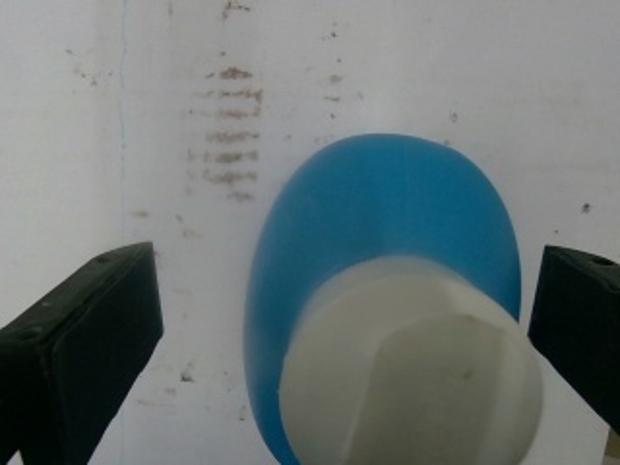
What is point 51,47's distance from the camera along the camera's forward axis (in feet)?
0.745

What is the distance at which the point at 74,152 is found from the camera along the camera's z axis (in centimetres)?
23.6

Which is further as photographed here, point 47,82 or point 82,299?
point 47,82

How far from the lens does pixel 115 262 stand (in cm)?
8.5

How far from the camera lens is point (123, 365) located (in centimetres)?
8.0

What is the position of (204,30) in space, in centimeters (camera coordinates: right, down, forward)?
(-5.7, -10.8, 22.3)

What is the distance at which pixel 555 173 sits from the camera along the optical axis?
9.08 inches

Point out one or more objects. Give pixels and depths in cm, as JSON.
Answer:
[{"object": "white cap", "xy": [409, 365], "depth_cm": 4.3}]

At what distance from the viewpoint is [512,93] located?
22.4 cm

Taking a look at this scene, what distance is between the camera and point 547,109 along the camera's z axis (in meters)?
0.225

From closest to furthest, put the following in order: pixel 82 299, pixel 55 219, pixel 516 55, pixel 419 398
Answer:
pixel 419 398 → pixel 82 299 → pixel 516 55 → pixel 55 219

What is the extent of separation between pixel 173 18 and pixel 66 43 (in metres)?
0.061

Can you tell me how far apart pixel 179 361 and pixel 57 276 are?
0.089 metres

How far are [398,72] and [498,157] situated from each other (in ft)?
0.235

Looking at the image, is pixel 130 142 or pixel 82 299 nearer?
pixel 82 299

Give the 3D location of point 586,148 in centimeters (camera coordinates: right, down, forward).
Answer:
(14.9, -4.5, 22.8)

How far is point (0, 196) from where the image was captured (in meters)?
0.242

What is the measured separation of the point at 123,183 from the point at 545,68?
9.38 inches
